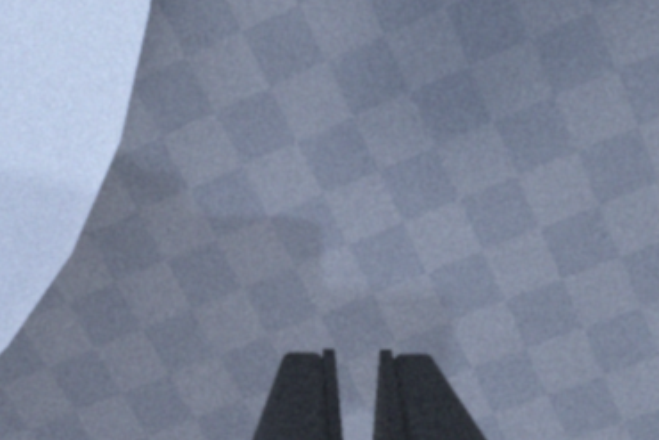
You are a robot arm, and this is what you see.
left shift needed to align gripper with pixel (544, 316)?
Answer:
No.
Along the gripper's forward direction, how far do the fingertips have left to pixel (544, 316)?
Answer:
Around 1.1in.
